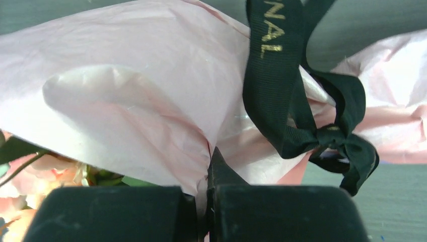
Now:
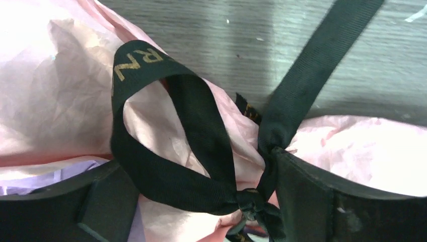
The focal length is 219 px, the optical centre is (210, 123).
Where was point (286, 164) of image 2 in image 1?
on the gripper
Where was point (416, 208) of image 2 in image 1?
on the gripper
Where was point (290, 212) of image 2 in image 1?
on the gripper
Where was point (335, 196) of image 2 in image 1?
on the gripper
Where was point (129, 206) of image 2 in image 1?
on the gripper
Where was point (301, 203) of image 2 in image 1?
on the gripper
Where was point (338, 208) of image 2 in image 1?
on the gripper
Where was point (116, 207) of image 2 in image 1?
on the gripper
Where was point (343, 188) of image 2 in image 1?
on the gripper
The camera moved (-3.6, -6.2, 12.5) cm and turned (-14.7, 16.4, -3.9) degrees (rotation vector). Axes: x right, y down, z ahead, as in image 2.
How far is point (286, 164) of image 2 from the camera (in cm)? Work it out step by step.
In image 1: it moves with the camera, so can't triangulate
Depth by eye ≈ 11.3 cm
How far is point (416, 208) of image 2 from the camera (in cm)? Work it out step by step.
In image 1: it moves with the camera, so can't triangulate
Depth by eye ≈ 4.5 cm
